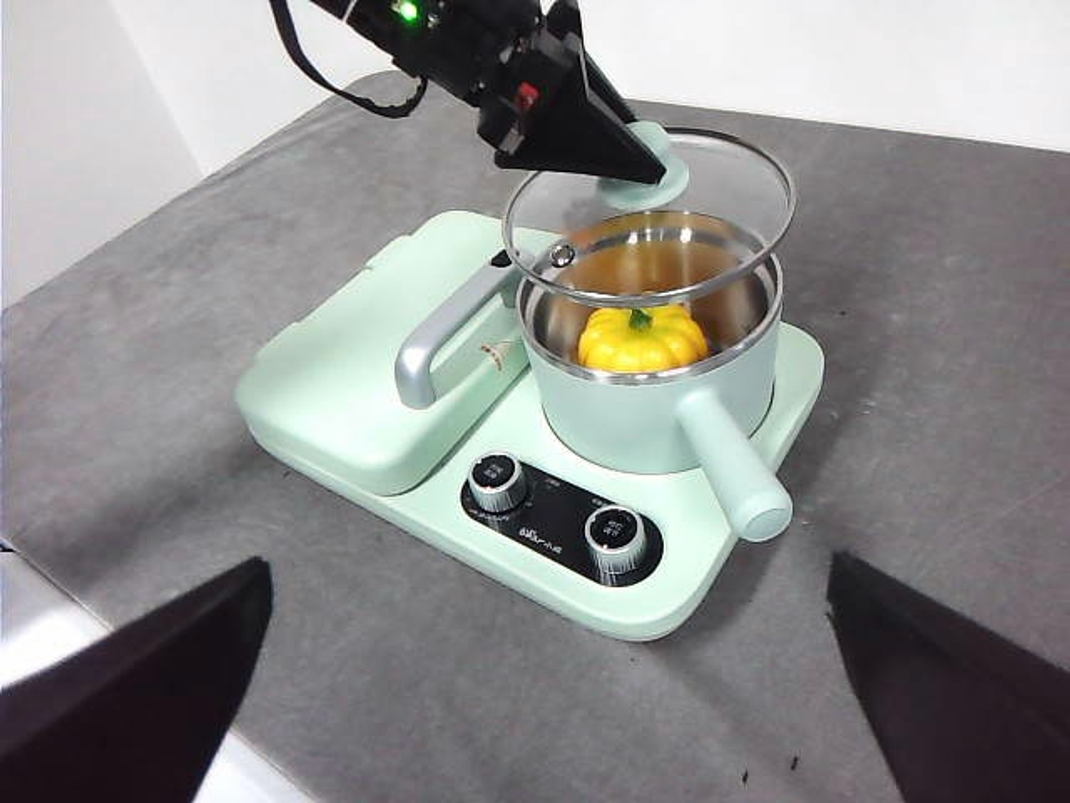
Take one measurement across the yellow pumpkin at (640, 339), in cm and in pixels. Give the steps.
True size ~ 8.1 cm
Edge pixels: (576, 343), (705, 336)
Size in the image = sqrt((705 - 576)**2 + (343 - 336)**2) = 129 px
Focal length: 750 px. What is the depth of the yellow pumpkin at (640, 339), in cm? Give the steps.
Depth = focal length * true size / size in the image = 750 * 8.1 / 129 = 47.1 cm
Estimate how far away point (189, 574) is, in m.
0.537
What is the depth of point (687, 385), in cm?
40.5
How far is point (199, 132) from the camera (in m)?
1.512
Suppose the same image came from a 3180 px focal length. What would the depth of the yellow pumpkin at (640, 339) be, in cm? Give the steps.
Depth = focal length * true size / size in the image = 3180 * 8.1 / 129 = 199.7 cm
